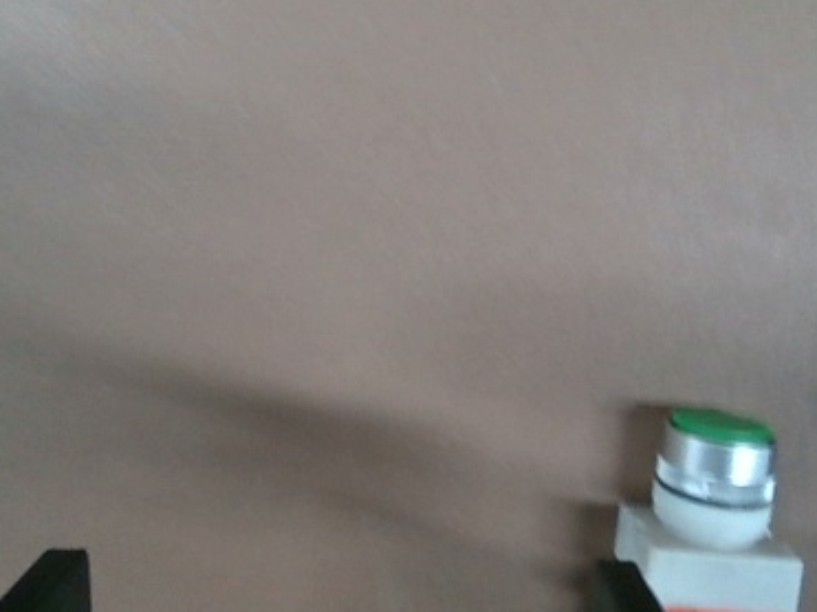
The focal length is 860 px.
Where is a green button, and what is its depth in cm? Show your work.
Location: (710, 425)
Edge pixels: (670, 417), (774, 438)
Apparent size = sqrt((774 - 670)^2 + (438 - 417)^2) = 106 px
Real size ≈ 2.4 cm
Distance from the camera = focal length * real size / apparent size = 860 * 2.4 / 106 = 19.5 cm
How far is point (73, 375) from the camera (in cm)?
22.3
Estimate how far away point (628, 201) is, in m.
0.216
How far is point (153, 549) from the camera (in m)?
0.229
